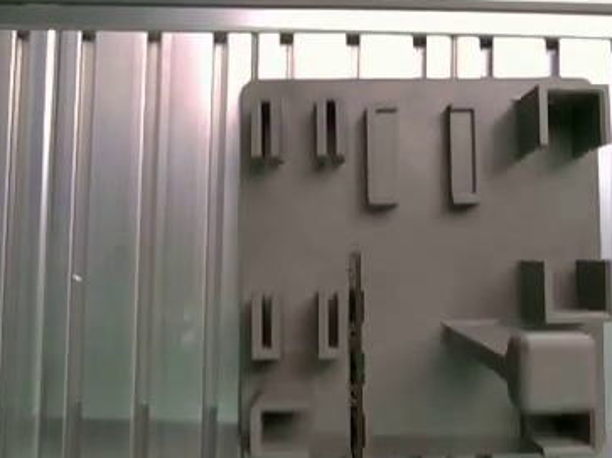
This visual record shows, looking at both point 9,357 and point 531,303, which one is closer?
point 531,303

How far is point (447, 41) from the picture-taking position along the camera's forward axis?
1.294ft

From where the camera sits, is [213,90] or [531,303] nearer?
[531,303]

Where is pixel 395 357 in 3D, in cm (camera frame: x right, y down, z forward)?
(5.1, 7.3, 38.0)

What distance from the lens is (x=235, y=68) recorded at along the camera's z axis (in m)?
0.395

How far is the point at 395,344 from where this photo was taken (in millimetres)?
380

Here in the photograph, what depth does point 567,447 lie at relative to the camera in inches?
13.42

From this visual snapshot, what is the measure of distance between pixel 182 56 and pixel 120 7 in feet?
0.158

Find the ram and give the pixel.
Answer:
(356,339)

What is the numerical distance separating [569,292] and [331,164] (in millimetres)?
153

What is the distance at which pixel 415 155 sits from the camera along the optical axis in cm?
38.4

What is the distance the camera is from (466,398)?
378 mm

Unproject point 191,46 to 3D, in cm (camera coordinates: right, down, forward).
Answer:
(-6.8, -10.8, 39.6)

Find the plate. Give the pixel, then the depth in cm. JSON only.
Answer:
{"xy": [454, 271], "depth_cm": 38.0}

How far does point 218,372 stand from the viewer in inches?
15.24

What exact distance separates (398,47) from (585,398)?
23.3 cm

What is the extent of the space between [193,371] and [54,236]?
11.3 cm

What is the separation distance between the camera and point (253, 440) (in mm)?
344
